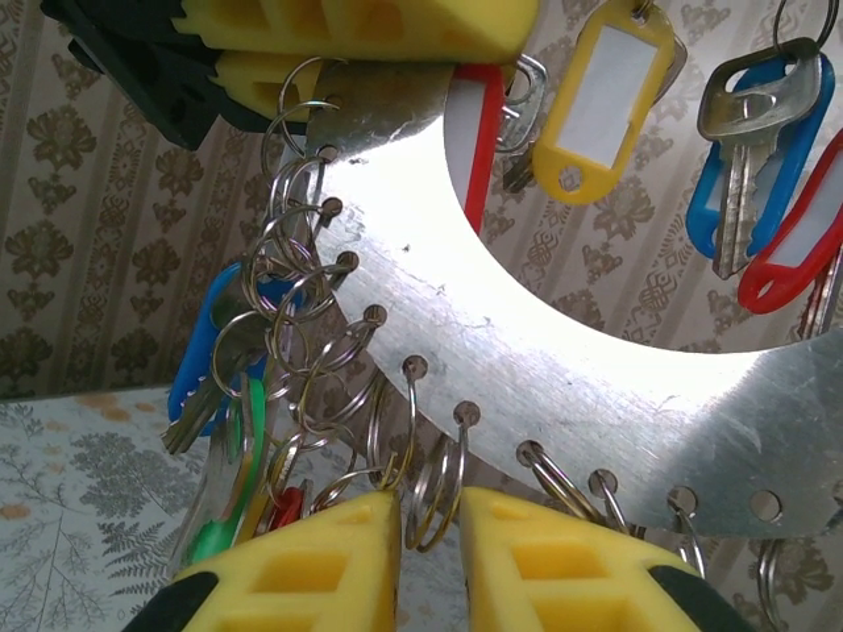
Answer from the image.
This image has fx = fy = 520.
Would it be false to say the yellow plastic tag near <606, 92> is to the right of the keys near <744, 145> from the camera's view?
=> Yes.
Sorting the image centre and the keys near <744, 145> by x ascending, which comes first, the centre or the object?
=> The centre.
